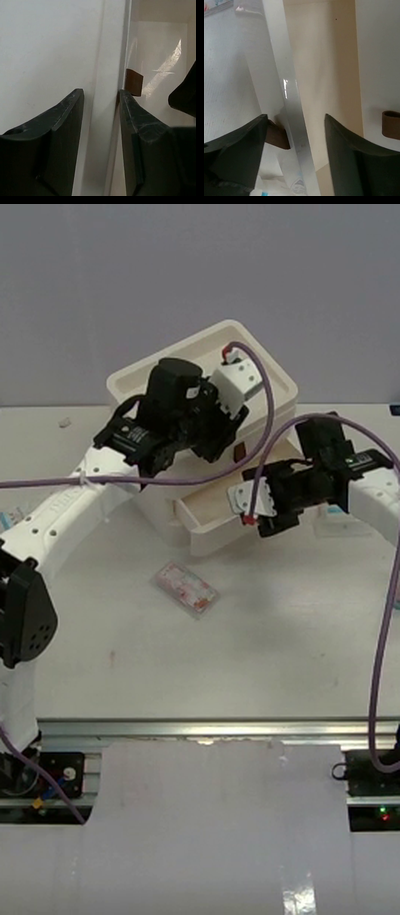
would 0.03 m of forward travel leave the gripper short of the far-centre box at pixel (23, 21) Yep.
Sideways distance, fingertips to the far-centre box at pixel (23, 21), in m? 0.070 left
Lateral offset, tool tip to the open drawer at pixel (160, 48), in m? 0.083 right
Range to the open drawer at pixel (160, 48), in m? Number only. 0.315
